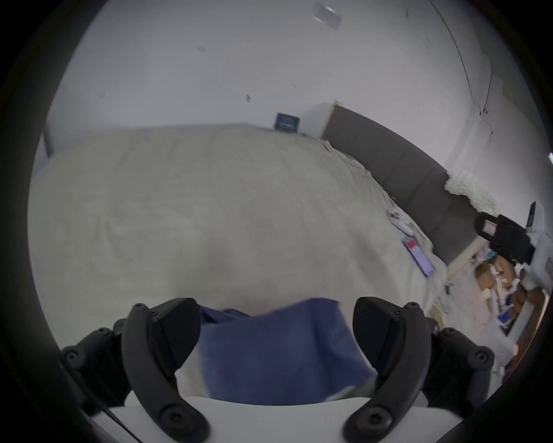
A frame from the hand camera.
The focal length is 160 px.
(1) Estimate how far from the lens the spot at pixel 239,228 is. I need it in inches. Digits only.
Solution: 13.5
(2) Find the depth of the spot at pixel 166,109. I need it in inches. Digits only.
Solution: 26.5
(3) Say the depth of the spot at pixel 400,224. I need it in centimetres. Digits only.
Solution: 52.6
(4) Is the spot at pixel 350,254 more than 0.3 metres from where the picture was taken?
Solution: Yes.
